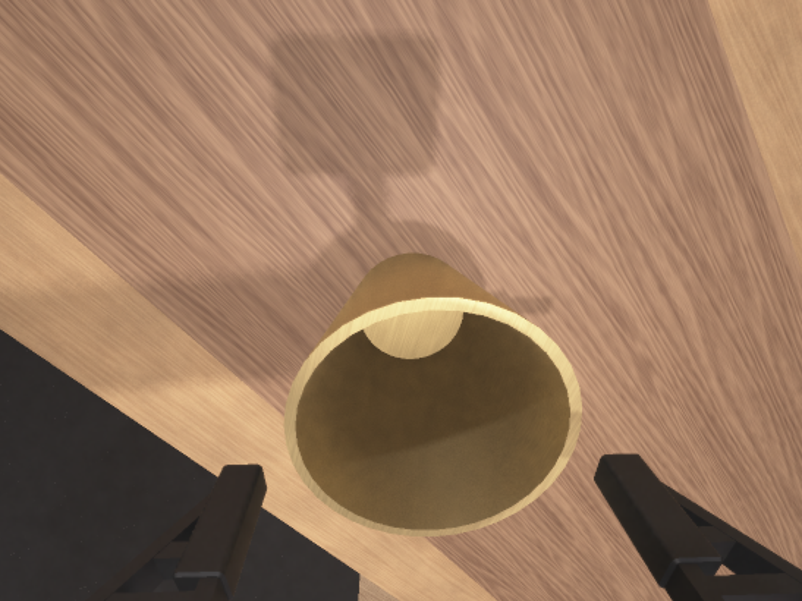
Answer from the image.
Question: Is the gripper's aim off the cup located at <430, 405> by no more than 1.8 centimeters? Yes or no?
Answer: no

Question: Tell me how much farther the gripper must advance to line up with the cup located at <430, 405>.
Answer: About 6.8 centimeters along the axis.

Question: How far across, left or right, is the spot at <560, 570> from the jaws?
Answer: Estimate: 11.5 centimeters to the right.

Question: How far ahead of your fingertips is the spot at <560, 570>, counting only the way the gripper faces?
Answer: The spot at <560, 570> is 9.9 centimeters ahead.

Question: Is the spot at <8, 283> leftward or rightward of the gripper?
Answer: Hmm, left.

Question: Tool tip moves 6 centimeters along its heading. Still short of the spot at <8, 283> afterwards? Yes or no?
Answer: yes

